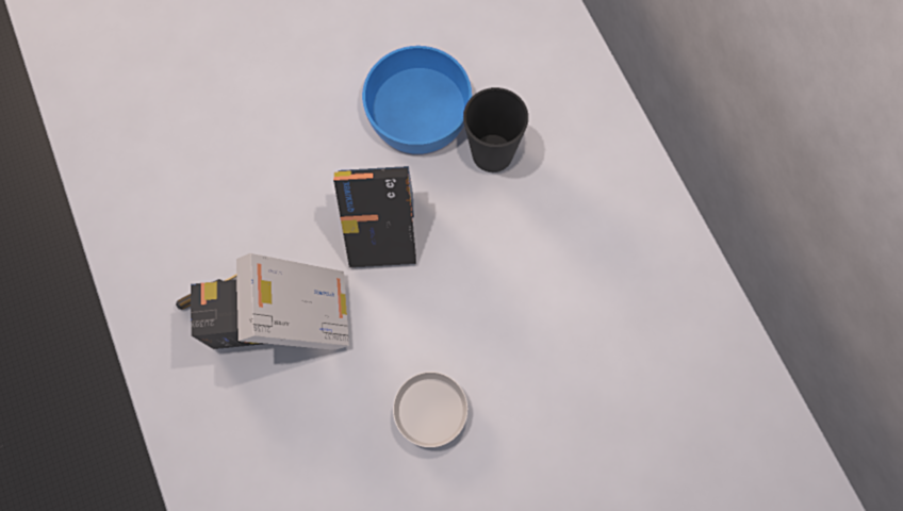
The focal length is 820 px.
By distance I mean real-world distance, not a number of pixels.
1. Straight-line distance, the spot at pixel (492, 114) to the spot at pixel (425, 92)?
around 11.0 centimeters
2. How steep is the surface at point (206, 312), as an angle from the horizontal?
around 0 deg
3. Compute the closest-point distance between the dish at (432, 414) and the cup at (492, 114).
around 25.2 centimeters
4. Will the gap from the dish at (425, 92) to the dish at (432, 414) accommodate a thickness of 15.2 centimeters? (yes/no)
yes
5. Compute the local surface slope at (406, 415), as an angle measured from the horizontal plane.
around 1 deg
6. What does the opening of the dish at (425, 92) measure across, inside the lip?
around 12.6 centimeters
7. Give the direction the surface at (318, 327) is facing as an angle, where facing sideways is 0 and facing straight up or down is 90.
around 39 deg
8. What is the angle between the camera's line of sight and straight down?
around 17 deg
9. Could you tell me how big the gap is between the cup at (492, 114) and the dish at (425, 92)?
around 1.3 centimeters
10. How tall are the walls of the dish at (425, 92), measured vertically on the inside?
around 3.9 centimeters
